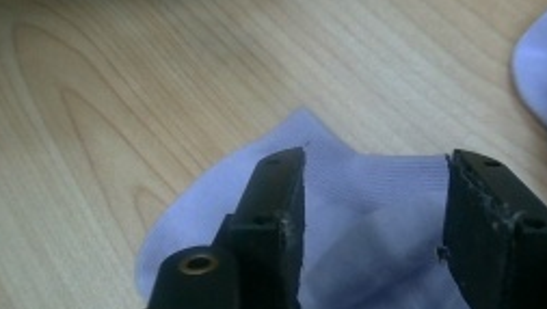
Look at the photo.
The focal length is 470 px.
Could you estimate how far the spot at pixel (388, 109) is from the camera in inches? Tell me briefly.
Estimated at 5.9 inches.

What's the camera's distance to the spot at pixel (182, 33) in inches? Tell me briefly.
Approximately 7.0 inches.

Could you estimate how far the spot at pixel (232, 245) is from the camera in inches? Answer in a sentence.
That's 2.9 inches.

Does the gap between the lens and the spot at pixel (420, 115) exceed 10 inches? True or false?
false

Quick one: how much further out is the spot at pixel (422, 1) than the spot at pixel (368, 256) in inches? Tell me briefly.
Estimated 1.6 inches.

Camera distance of the spot at pixel (422, 240) in inches? Tell me briefly.
4.4 inches or so.

